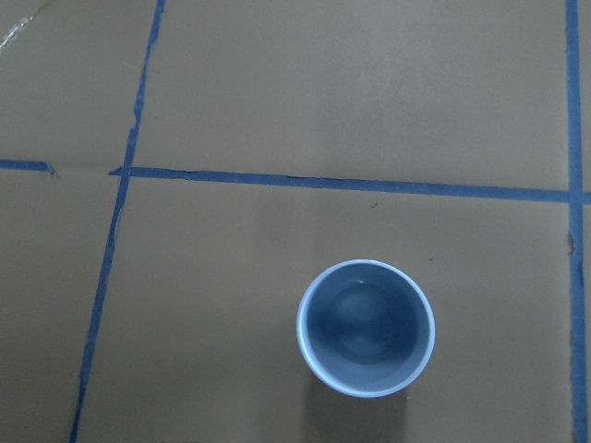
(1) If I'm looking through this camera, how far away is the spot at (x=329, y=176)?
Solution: About 38.3 cm.
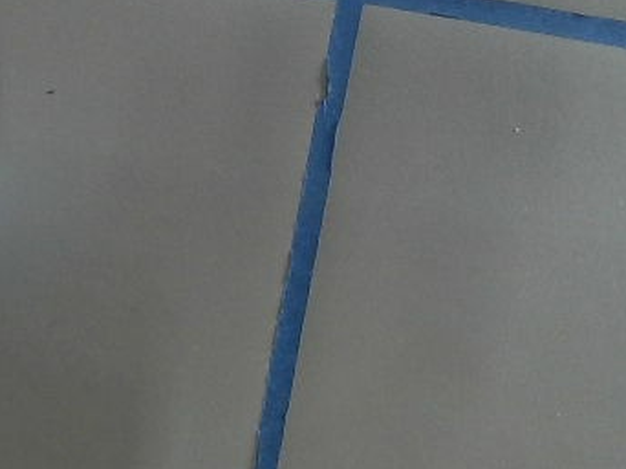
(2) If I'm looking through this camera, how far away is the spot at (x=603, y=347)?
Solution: About 34.2 cm.
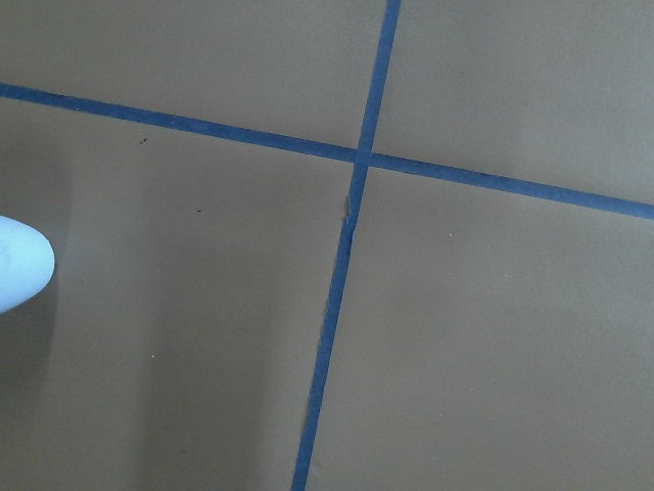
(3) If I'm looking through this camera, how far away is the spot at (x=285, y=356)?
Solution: About 34.5 cm.
